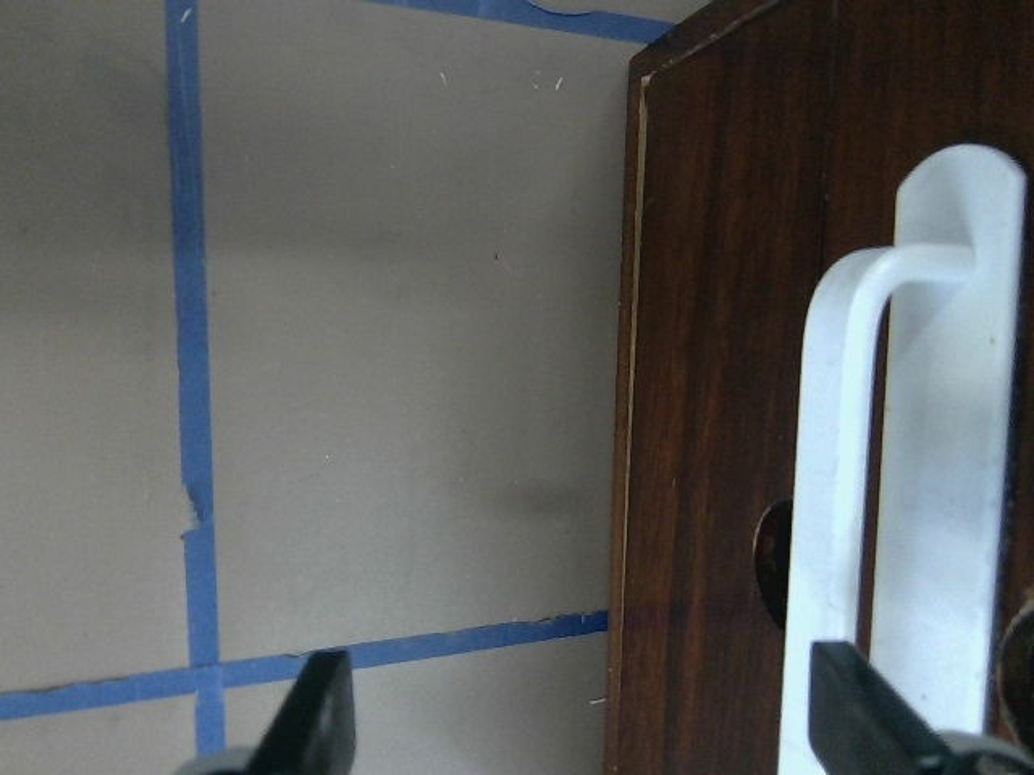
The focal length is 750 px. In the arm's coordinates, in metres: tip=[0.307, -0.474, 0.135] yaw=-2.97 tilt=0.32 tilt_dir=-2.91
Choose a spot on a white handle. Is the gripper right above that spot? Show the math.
White handle: pixel (949, 273)
Going straight down, the gripper lands at: (438, 513)
Error right in the picture: about 0.072 m
Error up in the picture: about 0.081 m
Picture right, in the arm's axes = (cos(yaw), sin(yaw)) = (cos(-2.97), sin(-2.97)) = (-0.985, -0.171)
Picture up, in the arm's axes = (-sin(yaw), cos(yaw)) = (0.171, -0.985)
Move = error right * picture right + error up * picture up = 0.072 * (-0.985, -0.171) + 0.081 * (0.171, -0.985) = (-0.057, -0.092) m
Goal = tip + move = (0.307, -0.474) + (-0.057, -0.092) = (0.250, -0.566) m
Length of the move = sqrt((-0.057)^2 + (-0.092)^2) = 0.108 m
Lined up (within 0.02 m)? 0.108 >= 0.02, so no
